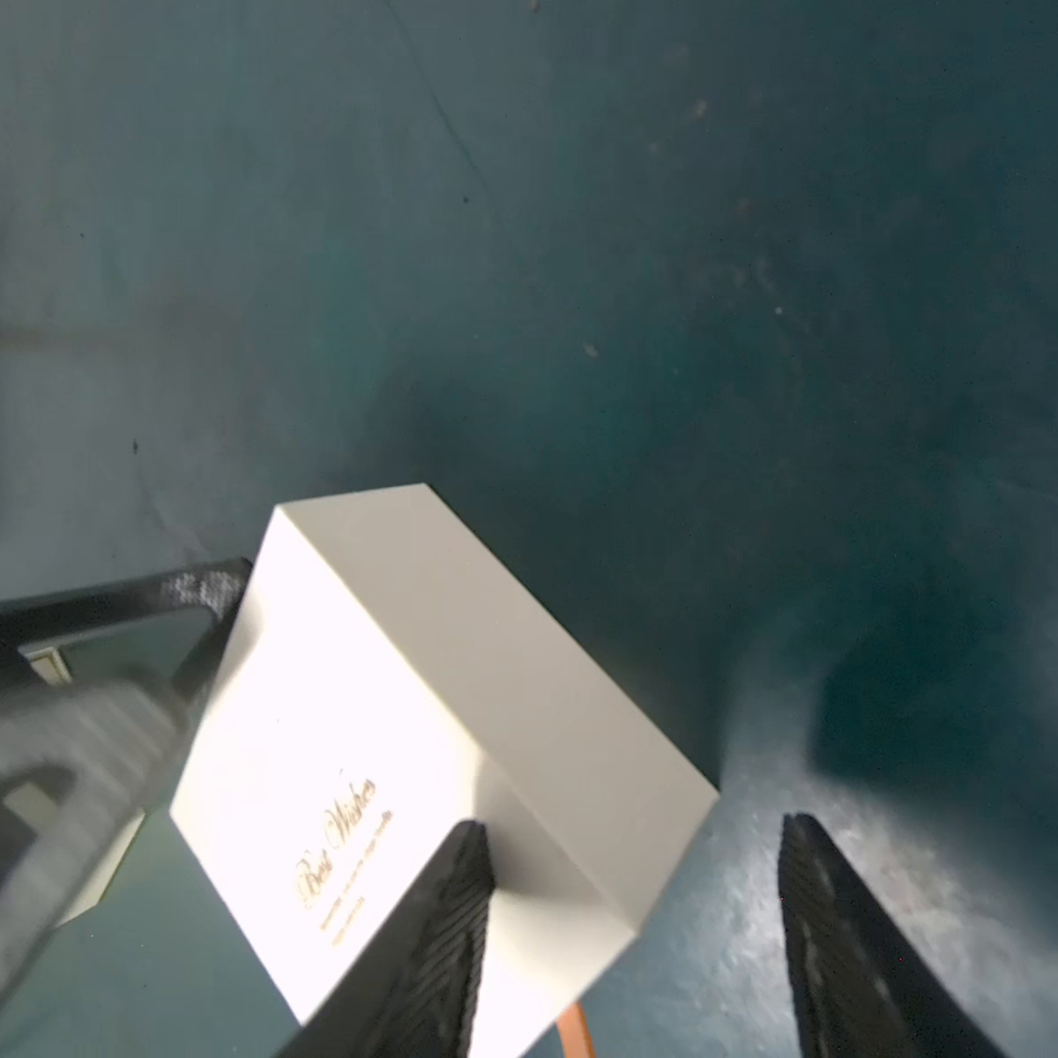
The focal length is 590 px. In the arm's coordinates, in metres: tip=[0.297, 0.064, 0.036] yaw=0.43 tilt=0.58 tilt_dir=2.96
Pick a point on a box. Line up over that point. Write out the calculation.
Box: at (410, 707)
Where the gripper would land: (619, 858)
Error right in the picture ≈ -0.036 m
Error up in the picture ≈ 0.019 m
Picture right, in the arm's axes = (cos(yaw), sin(yaw)) = (cos(0.43), sin(0.43)) = (0.909, 0.417)
Picture up, in the arm's axes = (-sin(yaw), cos(yaw)) = (-0.417, 0.909)
Move = error right × picture right + error up × picture up = -0.036 × (0.909, 0.417) + 0.019 × (-0.417, 0.909) = (-0.041, 0.002) m
Goal = tip + move = (0.297, 0.064) + (-0.041, 0.002) = (0.256, 0.066) m
Distance to move = √((-0.041)² + 0.002²) = 0.041 m
Lined up to begin with (within 0.02 m)? 0.041 ≥ 0.02, so no
